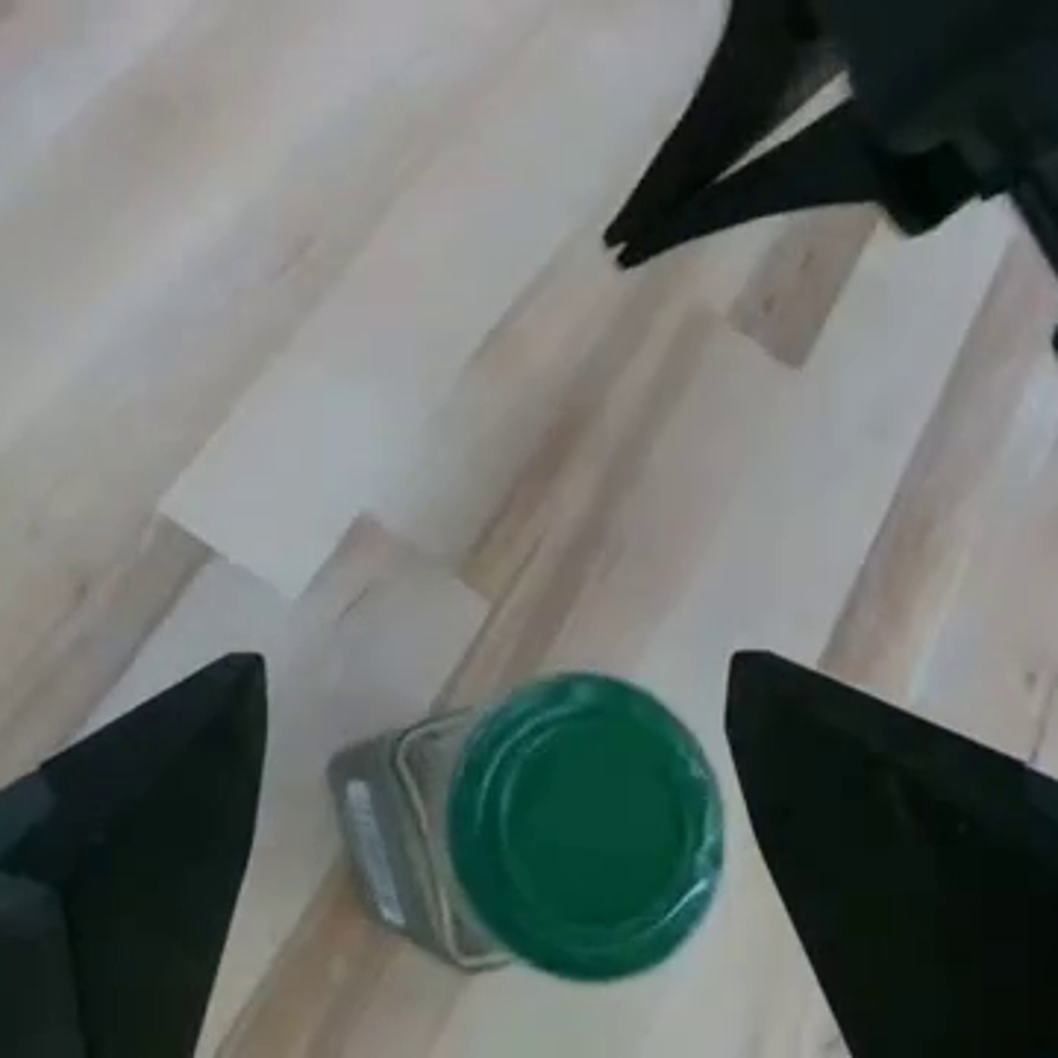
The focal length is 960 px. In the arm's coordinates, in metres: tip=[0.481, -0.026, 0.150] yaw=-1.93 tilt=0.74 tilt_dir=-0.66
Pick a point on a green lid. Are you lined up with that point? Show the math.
Green lid: pixel (583, 789)
Going straight down, the gripper lands at: (323, 803)
Error right in the image ~ 0.020 m
Error up in the image ~ -0.006 m
Image right, in the arm's axes = (cos(yaw), sin(yaw)) = (cos(-1.93), sin(-1.93)) = (-0.352, -0.936)
Image up, in the arm's axes = (-sin(yaw), cos(yaw)) = (0.936, -0.352)
Move = error right * image right + error up * image up = 0.020 * (-0.352, -0.936) + (-0.006) * (0.936, -0.352) = (-0.013, -0.017) m
New position = tip + move = (0.481, -0.026) + (-0.013, -0.017) = (0.468, -0.043) m
Length of the move = sqrt((-0.013)**2 + (-0.017)**2) = 0.021 m
Lined up (within 0.02 m)? 0.021 >= 0.02, so no
